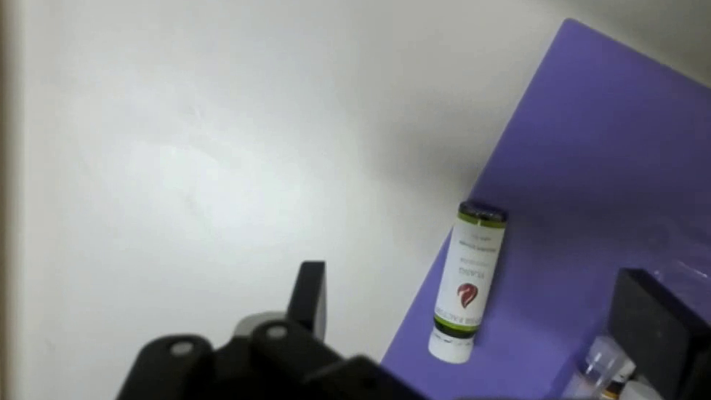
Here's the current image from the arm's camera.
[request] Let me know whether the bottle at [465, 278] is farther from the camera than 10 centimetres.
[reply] Yes.
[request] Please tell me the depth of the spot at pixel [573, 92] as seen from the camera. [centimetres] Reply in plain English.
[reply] The camera sees the spot at pixel [573, 92] at a depth of 25.5 centimetres.
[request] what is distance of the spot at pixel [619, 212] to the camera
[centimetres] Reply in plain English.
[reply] From the lens, the spot at pixel [619, 212] is about 26.2 centimetres away.
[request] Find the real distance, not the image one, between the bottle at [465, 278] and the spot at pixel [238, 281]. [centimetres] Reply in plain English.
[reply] The real-world distance between the bottle at [465, 278] and the spot at pixel [238, 281] is approximately 12.2 centimetres.
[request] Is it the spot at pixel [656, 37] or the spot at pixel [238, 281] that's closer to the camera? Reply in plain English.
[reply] Of the spot at pixel [656, 37] and the spot at pixel [238, 281], the lower depth value goes to the spot at pixel [656, 37].
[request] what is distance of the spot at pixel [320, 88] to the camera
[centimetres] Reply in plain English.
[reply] Along the camera's viewing axis, the spot at pixel [320, 88] is 26.6 centimetres out.
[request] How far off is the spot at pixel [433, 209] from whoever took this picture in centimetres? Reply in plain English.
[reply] In camera coordinates, the spot at pixel [433, 209] has a depth of 27.2 centimetres.
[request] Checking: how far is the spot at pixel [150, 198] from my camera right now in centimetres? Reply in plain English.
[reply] Along the camera's viewing axis, the spot at pixel [150, 198] is 28.6 centimetres out.
